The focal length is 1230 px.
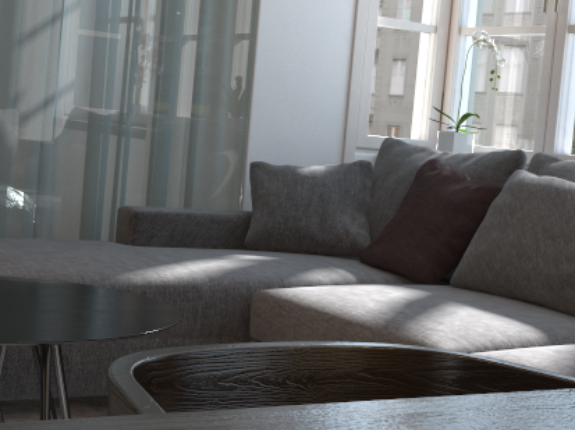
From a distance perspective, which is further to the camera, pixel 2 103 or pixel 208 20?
pixel 208 20

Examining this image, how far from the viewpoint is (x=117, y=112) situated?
15.3 feet

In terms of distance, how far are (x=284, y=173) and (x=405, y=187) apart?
464 millimetres

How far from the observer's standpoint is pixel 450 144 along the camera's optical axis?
4.94 metres

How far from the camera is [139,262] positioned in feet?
12.4

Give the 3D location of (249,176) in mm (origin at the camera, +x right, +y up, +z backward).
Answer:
(-138, 146, -4672)

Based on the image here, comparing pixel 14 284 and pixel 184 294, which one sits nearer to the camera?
pixel 14 284

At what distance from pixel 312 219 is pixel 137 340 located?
108cm

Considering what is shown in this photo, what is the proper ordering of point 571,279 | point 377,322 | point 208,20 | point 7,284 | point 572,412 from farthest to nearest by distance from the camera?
point 208,20 → point 571,279 → point 377,322 → point 7,284 → point 572,412

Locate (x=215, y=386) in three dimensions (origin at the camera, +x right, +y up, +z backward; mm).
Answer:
(-70, -169, -1224)

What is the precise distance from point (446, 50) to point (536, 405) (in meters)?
4.46

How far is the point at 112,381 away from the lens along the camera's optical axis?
1056 millimetres

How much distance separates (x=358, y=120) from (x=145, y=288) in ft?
6.19

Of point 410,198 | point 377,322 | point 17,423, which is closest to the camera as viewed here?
point 17,423

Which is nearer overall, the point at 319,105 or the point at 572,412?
the point at 572,412

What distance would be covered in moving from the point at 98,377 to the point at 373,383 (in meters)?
2.27

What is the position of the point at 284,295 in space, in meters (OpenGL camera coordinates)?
(-0.01, -0.23, -3.56)

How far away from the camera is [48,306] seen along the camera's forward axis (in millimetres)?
2621

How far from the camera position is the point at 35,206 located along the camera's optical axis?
4536 millimetres

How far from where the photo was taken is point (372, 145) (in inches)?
206

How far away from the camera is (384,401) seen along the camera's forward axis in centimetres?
101

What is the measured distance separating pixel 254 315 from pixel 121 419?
276cm

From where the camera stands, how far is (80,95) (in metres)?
4.57
